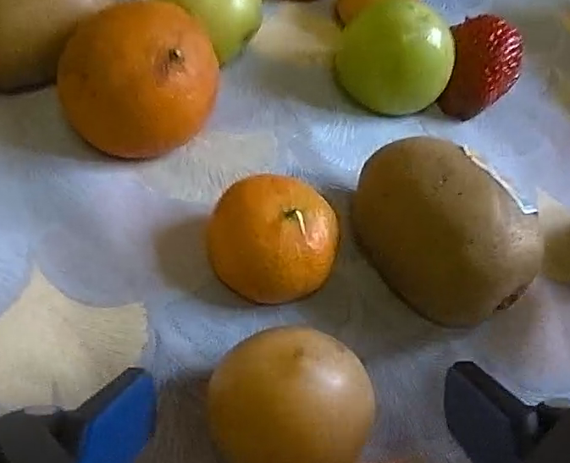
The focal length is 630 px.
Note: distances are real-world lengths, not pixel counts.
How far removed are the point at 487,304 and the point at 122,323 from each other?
10.6 centimetres

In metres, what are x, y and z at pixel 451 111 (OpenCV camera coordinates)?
(0.072, -0.052, 0.265)

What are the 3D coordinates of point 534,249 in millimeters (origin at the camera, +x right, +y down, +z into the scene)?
(74, 5, 178)

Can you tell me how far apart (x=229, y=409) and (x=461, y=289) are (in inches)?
3.00

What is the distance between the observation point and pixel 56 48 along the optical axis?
21.1cm

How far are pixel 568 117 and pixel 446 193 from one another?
0.147 m

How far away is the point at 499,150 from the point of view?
0.259 meters

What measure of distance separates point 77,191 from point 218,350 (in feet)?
0.233

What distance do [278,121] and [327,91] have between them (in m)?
0.030

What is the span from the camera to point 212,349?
178 mm

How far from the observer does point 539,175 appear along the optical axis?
0.834 feet

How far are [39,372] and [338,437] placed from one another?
0.272ft

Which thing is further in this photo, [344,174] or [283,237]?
[344,174]

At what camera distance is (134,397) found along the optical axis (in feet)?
0.410

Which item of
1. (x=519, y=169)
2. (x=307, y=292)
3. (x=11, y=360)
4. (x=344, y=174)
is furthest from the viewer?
(x=519, y=169)

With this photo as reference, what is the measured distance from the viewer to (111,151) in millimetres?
204

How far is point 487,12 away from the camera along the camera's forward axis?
32.3 cm

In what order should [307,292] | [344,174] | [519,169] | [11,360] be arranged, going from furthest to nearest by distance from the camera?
[519,169] → [344,174] → [307,292] → [11,360]

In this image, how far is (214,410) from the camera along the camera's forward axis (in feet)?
0.481

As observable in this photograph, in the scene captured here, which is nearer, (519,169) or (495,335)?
(495,335)

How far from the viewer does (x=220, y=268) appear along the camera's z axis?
18.1 cm

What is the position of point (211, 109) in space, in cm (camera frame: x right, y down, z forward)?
(-2.6, -4.2, 21.5)

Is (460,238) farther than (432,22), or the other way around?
(432,22)
